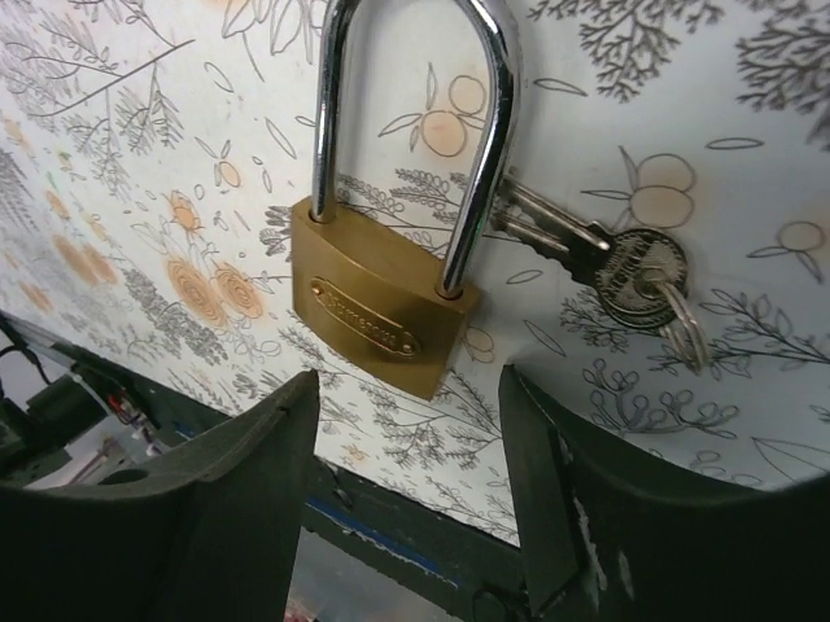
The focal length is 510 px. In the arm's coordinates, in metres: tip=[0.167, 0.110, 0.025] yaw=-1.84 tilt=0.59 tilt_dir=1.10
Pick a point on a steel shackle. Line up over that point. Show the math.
Steel shackle: pixel (497, 29)
Going straight down, the gripper lands at: (417, 374)
Error right in the picture ≈ 0.013 m
Error up in the picture ≈ 0.094 m
Picture right, in the arm's axes = (cos(yaw), sin(yaw)) = (cos(-1.84), sin(-1.84)) = (-0.266, -0.964)
Picture up, in the arm's axes = (-sin(yaw), cos(yaw)) = (0.964, -0.266)
Move = error right · picture right + error up · picture up = 0.013 · (-0.266, -0.964) + 0.094 · (0.964, -0.266) = (0.087, -0.038) m
New position = tip + move = (0.167, 0.110) + (0.087, -0.038) = (0.254, 0.072) m
Distance to move = √(0.087² + (-0.038)²) = 0.095 m
Lined up before moving (within 0.02 m)? 0.095 ≥ 0.02, so no
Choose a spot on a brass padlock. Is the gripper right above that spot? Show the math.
Brass padlock: pixel (391, 305)
Going straight down, the gripper lands at: (417, 374)
Error right in the picture ≈ -0.006 m
Error up in the picture ≈ 0.026 m
Picture right, in the arm's axes = (cos(yaw), sin(yaw)) = (cos(-1.84), sin(-1.84)) = (-0.266, -0.964)
Picture up, in the arm's axes = (-sin(yaw), cos(yaw)) = (0.964, -0.266)
Move = error right · picture right + error up · picture up = -0.006 · (-0.266, -0.964) + 0.026 · (0.964, -0.266) = (0.027, -0.001) m
New position = tip + move = (0.167, 0.110) + (0.027, -0.001) = (0.194, 0.109) m
Distance to move = √(0.027² + (-0.001)²) = 0.027 m
Lined up (within 0.02 m)? 0.027 ≥ 0.02, so no
